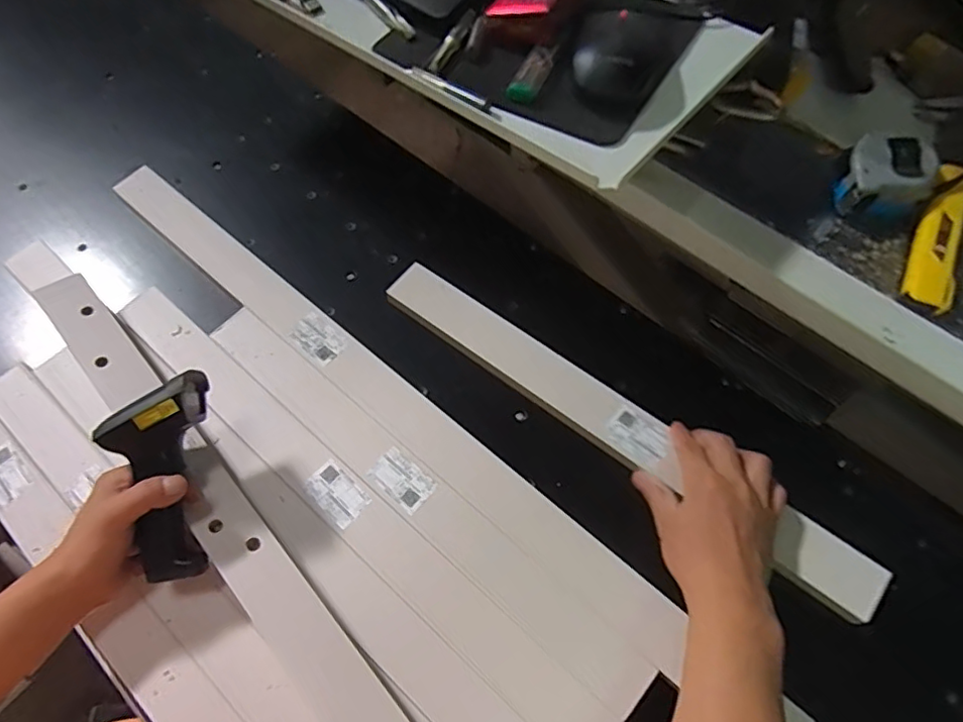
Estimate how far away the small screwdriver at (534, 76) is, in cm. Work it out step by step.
Opposite edges: (553, 46), (518, 105)
Physical span across the view ≈ 5.2 cm
Apparent span = sqrt((553 - 518)^2 + (105 - 46)^2) = 69 px
Focal length ≈ 580 px
Depth = focal length * physical span / apparent span = 580 * 5.2 / 69 = 43.7 cm
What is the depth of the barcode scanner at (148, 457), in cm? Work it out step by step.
Opposite edges: (173, 376), (173, 582)
Physical span across the view ≈ 17.2 cm
Apparent span = 582 - 376 = 206 px
Depth = focal length * physical span / apparent span = 580 * 17.2 / 206 = 48.4 cm
